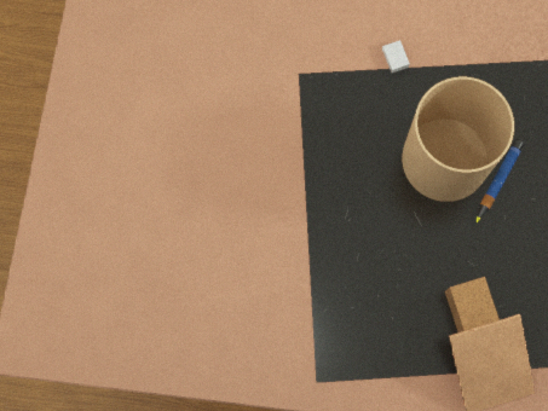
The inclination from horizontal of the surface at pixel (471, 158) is 0°.
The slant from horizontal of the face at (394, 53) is 1°.
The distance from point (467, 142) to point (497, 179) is 2.4 inches.
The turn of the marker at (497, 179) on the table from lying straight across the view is 59°.
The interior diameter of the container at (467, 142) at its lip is 4.1 inches.
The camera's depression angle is 78°.
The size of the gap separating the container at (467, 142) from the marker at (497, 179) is 0.4 inches.
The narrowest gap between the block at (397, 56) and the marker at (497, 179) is 6.4 inches.
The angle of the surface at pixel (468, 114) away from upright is 0°.
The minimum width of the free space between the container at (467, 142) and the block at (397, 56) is 2.9 inches.
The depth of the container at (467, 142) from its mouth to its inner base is 6.1 inches.
